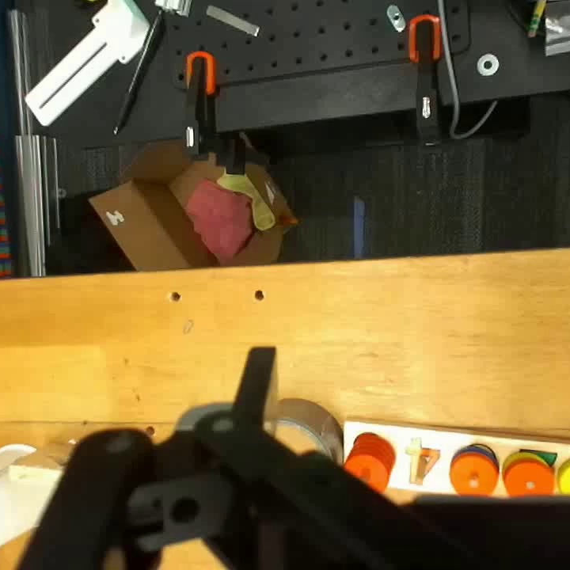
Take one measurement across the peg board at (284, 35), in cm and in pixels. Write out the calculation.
Actual span ≈ 24.1 cm
Edge pixels: (160, 46), (391, 26)
Apparent span = √((391 - 160)² + (46 - 26)²) = 232 px
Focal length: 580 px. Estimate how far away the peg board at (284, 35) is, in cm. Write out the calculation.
Distance from the camera = focal length · actual span / apparent span = 580 · 24.1 / 232 = 60.2 cm
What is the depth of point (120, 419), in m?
0.560
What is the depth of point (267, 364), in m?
0.145
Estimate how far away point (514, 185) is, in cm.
131.6
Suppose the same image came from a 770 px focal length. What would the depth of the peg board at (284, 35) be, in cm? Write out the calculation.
Distance from the camera = focal length · actual span / apparent span = 770 · 24.1 / 232 = 80.0 cm
